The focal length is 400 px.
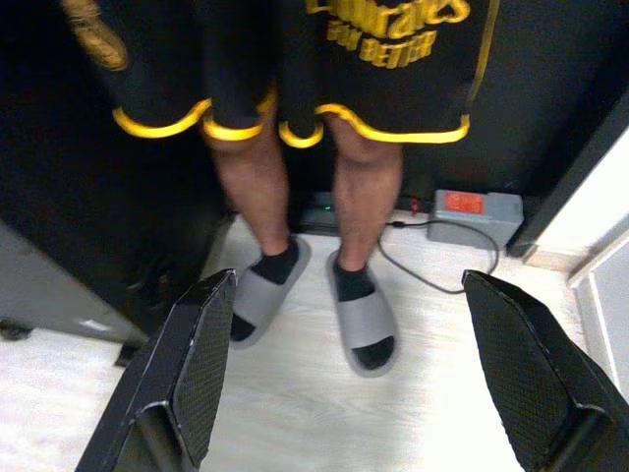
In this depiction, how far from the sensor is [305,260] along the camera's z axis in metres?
0.866

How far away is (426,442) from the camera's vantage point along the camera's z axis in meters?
0.683

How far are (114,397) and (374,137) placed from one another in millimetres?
343

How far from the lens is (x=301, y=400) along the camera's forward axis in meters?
0.728

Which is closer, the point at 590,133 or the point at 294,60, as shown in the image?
the point at 294,60

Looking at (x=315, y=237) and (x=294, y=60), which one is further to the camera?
(x=315, y=237)

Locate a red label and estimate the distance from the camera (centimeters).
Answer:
(476, 208), 80.1 centimeters

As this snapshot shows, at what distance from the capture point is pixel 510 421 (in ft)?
0.282

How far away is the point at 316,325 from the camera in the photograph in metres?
0.806

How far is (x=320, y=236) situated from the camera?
914 millimetres

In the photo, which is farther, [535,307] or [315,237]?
[315,237]

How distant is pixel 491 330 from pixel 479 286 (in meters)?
0.013

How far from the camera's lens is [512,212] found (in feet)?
2.595

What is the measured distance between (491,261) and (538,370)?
85.4 cm

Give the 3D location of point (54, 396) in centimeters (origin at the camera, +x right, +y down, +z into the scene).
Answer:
(-48.4, 30.0, 74.7)

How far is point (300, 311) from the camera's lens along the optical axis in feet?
2.705

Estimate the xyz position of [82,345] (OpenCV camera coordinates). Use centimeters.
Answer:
(-46.3, 21.9, 79.7)

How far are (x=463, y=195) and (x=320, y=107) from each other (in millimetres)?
532
